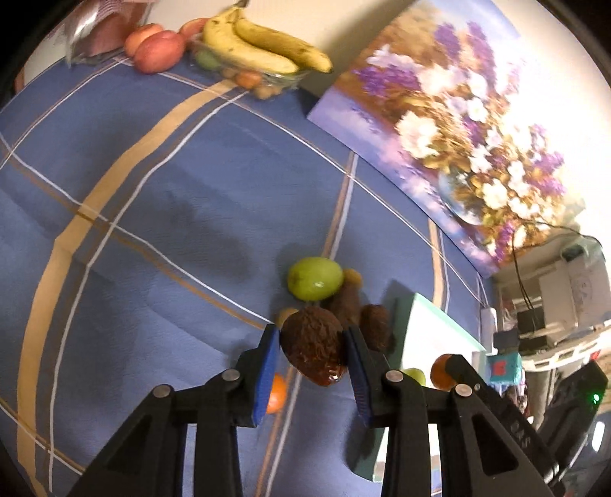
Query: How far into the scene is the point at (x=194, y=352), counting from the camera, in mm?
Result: Roughly 155 millimetres.
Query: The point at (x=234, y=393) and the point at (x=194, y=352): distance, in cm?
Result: Looks like 10.8 centimetres.
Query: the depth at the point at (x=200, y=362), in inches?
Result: About 6.1 inches from the camera.
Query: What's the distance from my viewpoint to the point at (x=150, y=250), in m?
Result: I'd say 0.157 metres.
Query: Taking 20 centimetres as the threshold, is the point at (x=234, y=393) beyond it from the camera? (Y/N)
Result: N.
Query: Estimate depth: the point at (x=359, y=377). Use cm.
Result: It's 8.1 centimetres away.
